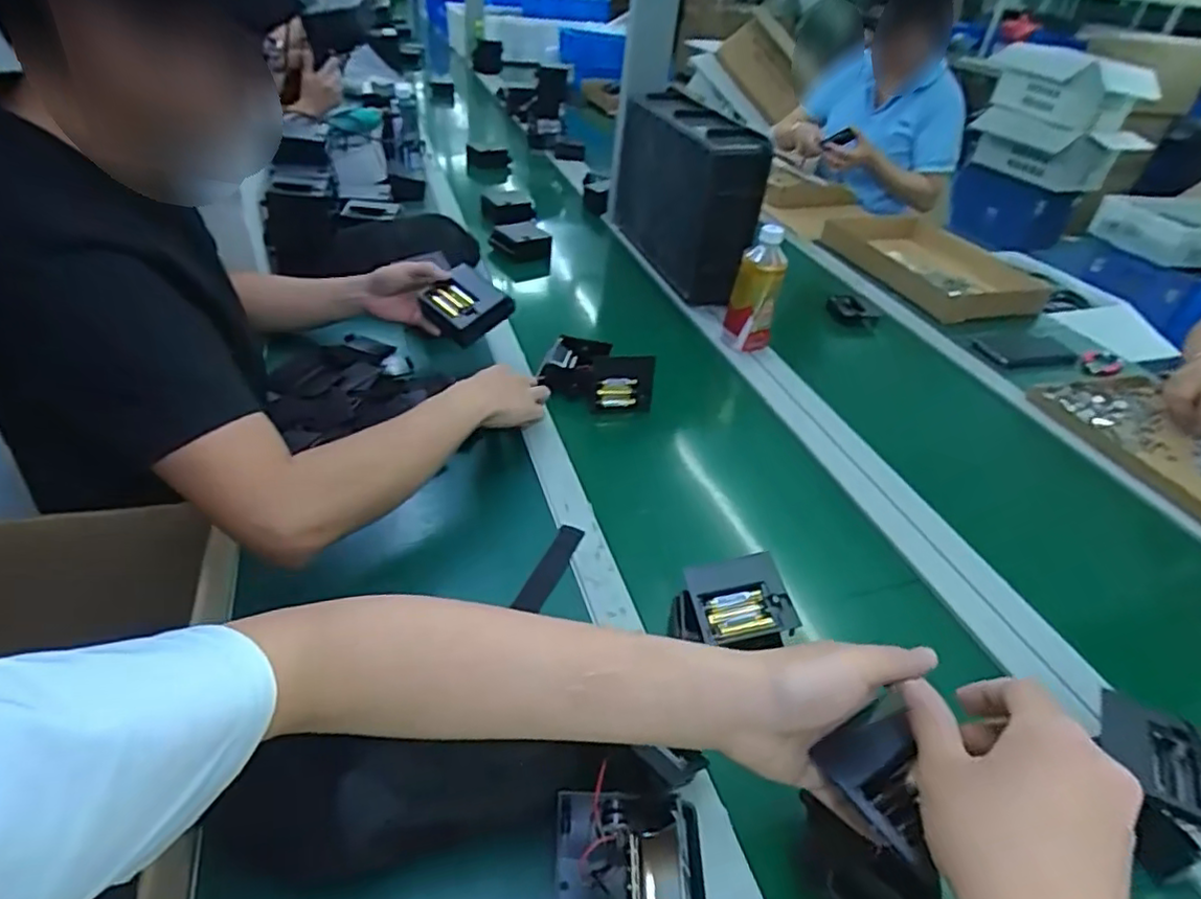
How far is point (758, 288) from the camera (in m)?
0.931
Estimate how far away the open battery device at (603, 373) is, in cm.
87.6
